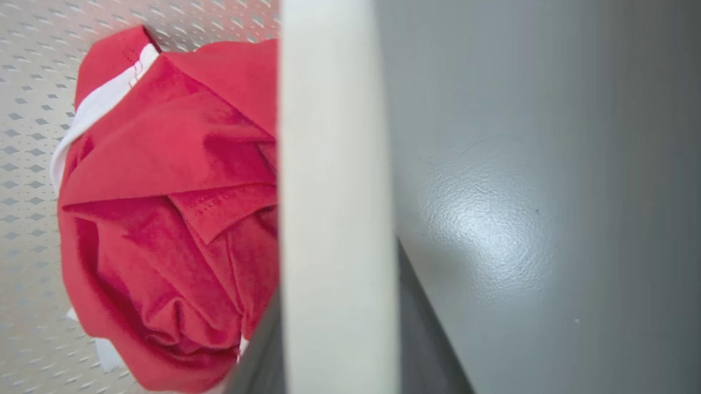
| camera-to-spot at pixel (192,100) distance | 111 millimetres. |
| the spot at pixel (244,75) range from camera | 116 millimetres. |
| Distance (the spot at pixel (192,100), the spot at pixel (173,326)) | 89 millimetres. |
